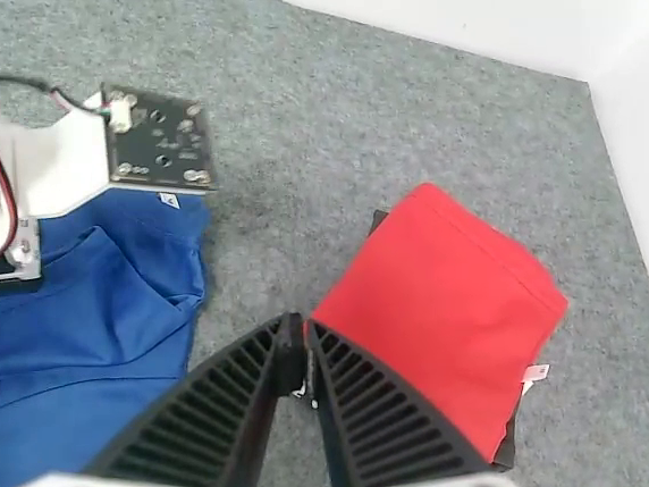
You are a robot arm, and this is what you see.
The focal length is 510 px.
The red folded shirt @ [441, 302] is how far from the camera?
A) 349 mm B) 166 mm
=> A
Which one is less deep in the scene, the point at [557, 89] or the blue shirt @ [68, 336]?
A) the point at [557, 89] B) the blue shirt @ [68, 336]
=> B
Can you tell how far the point at [300, 276] is from the camera?
A) 85 mm B) 384 mm C) 180 mm
=> B
The point at [39, 359] or the point at [368, 102]: which one is farther away from the camera?
A) the point at [39, 359] B) the point at [368, 102]
=> B
depth of the point at [392, 202]
A) 441 mm B) 853 mm C) 1650 mm D) 228 mm
=> A
Kindly provide the distance between the blue shirt @ [68, 336] and the red folded shirt @ [441, 302].
A) 125 mm B) 237 mm
=> B
If I'm looking through this camera, how far away is the point at [464, 260]?
A) 583 mm B) 367 mm
=> B
